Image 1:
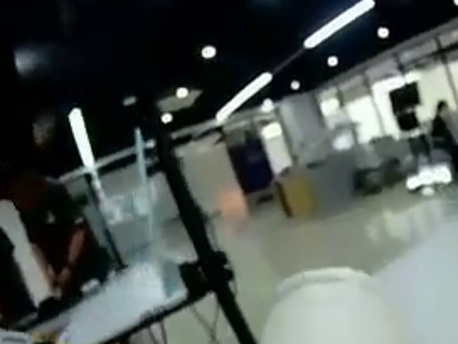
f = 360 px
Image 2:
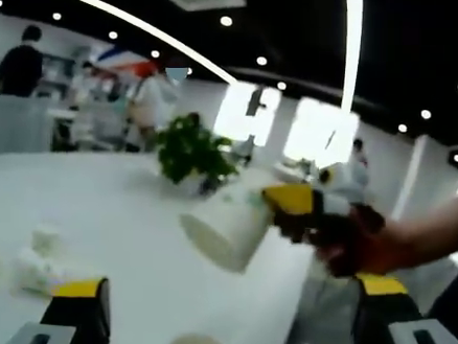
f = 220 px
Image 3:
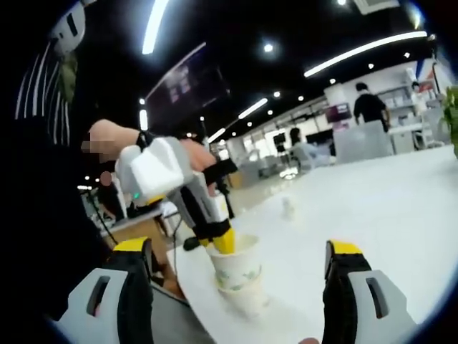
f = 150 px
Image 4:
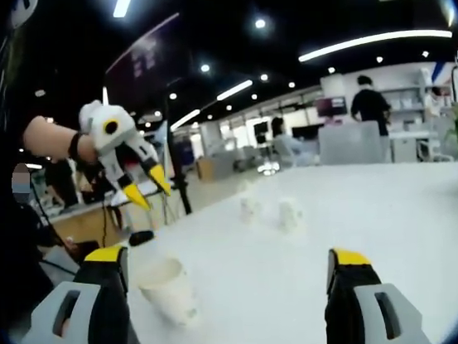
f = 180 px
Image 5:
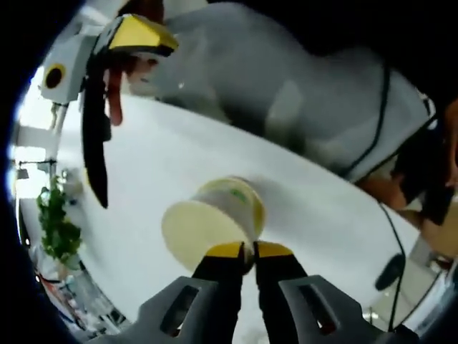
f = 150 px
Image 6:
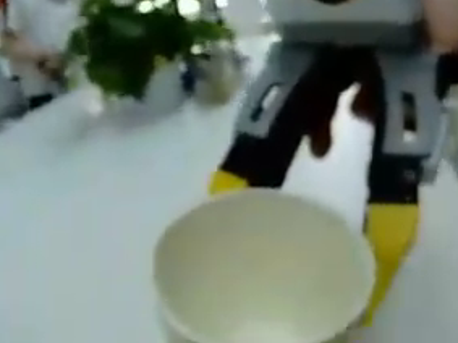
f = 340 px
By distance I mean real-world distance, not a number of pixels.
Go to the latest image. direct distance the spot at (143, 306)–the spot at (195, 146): 0.33 m
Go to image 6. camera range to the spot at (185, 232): 0.12 m
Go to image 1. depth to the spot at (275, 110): 5.28 m
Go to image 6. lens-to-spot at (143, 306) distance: 0.28 m
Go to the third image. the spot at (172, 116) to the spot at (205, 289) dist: 0.78 m
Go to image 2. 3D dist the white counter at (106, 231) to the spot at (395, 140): 5.49 m
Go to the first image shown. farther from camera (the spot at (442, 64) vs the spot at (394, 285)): the spot at (442, 64)
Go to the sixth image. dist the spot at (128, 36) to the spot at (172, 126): 0.20 m
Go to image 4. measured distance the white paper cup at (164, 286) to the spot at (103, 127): 0.23 m
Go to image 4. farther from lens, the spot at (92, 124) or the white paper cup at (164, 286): the spot at (92, 124)
